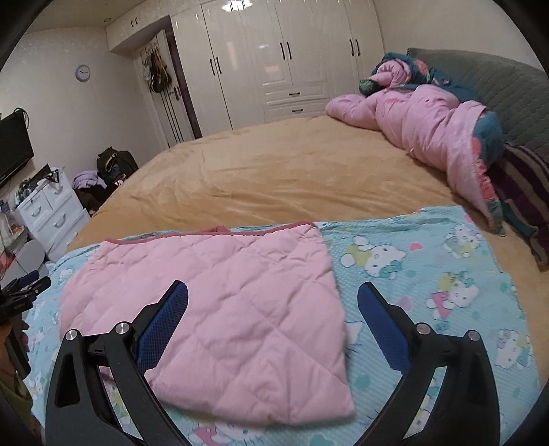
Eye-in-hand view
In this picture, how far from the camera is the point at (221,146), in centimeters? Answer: 113.9 centimeters
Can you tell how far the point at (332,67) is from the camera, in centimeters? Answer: 179.8 centimeters
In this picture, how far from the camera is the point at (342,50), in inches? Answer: 64.6 inches
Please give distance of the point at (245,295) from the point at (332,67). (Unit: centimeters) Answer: 251.5 centimeters
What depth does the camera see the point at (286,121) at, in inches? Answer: 52.8 inches
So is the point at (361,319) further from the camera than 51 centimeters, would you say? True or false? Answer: false
